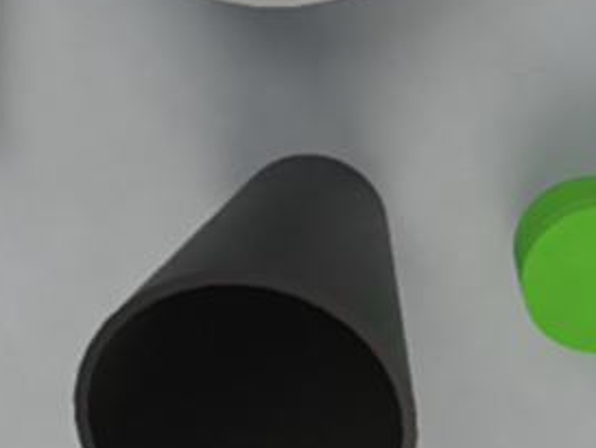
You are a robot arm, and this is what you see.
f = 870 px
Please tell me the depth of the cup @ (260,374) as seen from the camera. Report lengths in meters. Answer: 0.258
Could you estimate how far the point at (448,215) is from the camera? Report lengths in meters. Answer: 0.285
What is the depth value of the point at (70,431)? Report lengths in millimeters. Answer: 338
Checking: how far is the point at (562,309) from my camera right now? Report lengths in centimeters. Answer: 26.1
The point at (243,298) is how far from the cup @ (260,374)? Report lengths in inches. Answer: 1.3
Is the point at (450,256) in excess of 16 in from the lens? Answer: No
